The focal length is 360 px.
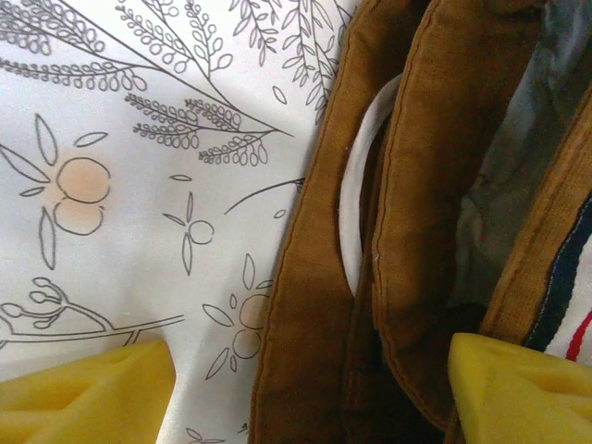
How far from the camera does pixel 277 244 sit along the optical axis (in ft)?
0.35

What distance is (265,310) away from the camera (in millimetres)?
107

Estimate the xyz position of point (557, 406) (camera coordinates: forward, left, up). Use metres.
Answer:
(0.061, -0.044, -0.032)

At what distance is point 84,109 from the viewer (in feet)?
0.26

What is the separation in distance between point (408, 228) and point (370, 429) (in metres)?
0.07

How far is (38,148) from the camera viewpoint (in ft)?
0.25

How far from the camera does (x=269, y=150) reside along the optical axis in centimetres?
10.2

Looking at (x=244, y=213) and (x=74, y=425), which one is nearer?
(x=74, y=425)

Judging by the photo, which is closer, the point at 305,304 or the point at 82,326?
the point at 82,326

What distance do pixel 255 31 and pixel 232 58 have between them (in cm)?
1.0

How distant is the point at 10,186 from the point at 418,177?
0.10 metres

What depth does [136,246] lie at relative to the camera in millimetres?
87

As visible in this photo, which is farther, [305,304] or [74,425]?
[305,304]

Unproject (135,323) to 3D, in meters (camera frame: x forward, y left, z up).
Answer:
(0.089, 0.041, -0.025)

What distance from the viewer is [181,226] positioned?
3.63 inches

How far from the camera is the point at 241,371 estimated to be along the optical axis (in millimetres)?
106

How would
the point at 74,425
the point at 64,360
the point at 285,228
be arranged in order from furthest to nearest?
the point at 285,228 > the point at 64,360 > the point at 74,425

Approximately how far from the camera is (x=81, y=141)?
0.08m

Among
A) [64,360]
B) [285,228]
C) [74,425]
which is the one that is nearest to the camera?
[74,425]

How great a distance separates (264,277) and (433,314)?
5.8 cm

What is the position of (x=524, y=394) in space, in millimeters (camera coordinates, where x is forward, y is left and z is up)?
(67, -42, -32)

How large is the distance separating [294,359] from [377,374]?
0.03 m

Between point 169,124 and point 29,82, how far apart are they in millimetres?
28
